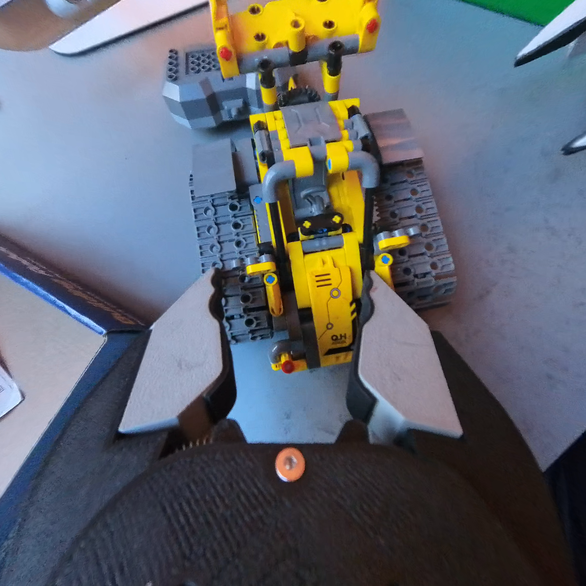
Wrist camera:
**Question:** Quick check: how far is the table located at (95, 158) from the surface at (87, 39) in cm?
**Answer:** 12.7 centimetres

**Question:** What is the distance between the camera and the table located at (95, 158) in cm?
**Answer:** 21.8 centimetres

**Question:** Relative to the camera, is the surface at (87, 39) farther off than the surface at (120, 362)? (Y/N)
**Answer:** Y

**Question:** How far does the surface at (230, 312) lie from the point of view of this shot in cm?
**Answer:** 14.4 centimetres

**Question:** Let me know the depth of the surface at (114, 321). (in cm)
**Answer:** 14.6 centimetres

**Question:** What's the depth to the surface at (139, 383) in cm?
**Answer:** 7.0 centimetres

